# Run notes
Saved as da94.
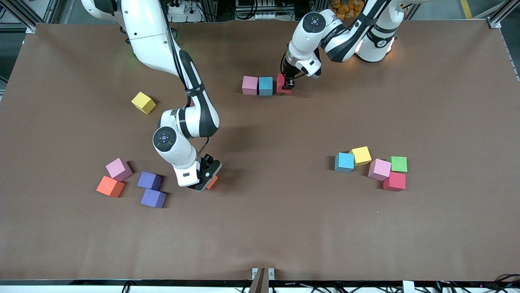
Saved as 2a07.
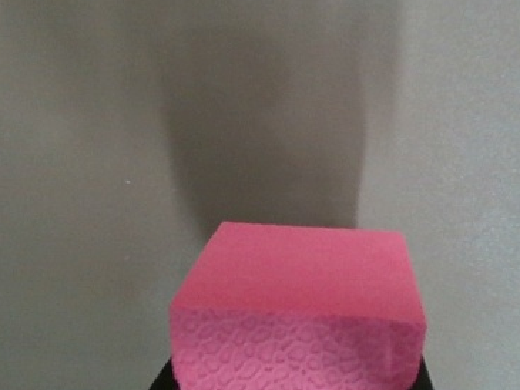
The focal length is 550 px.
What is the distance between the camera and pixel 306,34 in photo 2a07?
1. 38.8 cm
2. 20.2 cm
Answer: 2
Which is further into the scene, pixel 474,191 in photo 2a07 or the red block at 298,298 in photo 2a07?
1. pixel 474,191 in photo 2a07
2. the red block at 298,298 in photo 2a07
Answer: 1
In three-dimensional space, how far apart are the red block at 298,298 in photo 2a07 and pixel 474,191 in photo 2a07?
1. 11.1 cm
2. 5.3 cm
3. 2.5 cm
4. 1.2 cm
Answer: 1
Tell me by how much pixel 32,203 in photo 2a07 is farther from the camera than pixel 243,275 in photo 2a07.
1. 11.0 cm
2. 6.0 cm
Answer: 1
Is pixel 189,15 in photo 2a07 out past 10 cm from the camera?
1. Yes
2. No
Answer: 1
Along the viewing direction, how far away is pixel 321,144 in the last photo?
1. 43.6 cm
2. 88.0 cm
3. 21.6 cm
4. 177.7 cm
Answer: 3
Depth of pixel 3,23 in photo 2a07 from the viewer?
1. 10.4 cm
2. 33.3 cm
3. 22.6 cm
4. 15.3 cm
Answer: 3
